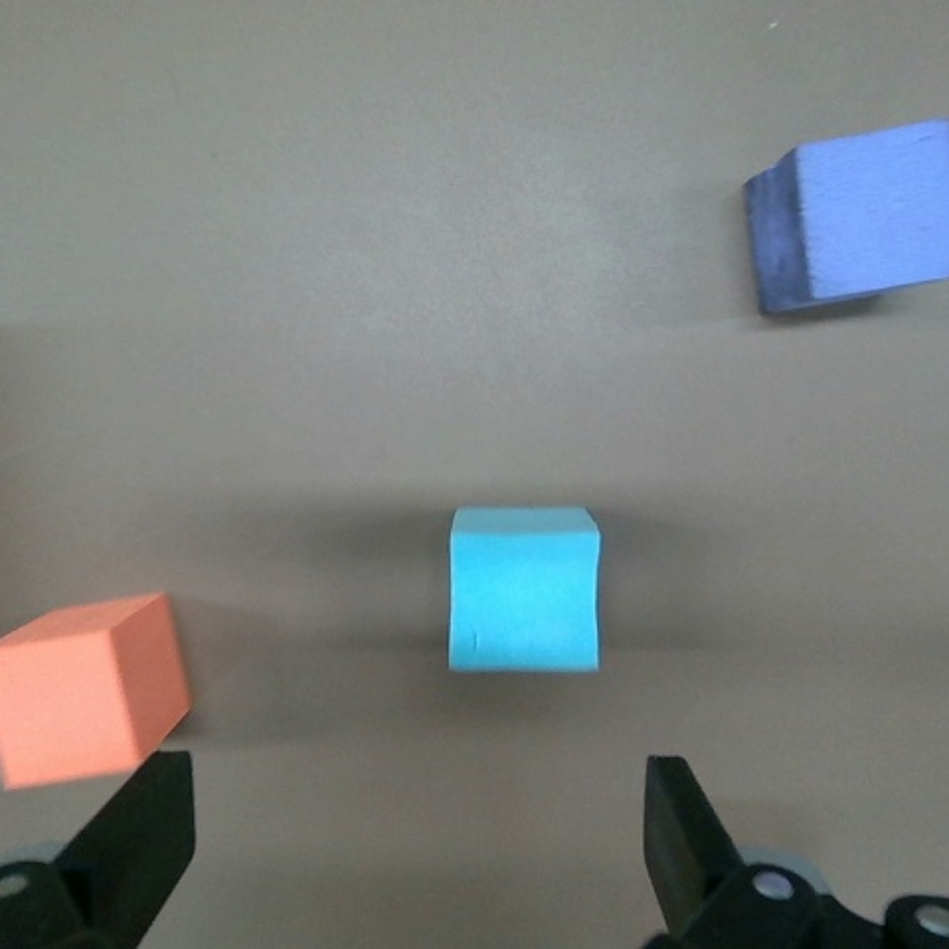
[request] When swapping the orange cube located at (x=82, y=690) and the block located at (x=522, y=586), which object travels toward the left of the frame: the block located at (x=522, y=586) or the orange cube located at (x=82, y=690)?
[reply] The block.
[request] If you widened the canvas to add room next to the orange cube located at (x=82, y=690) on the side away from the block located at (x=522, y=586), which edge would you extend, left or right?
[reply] Left.
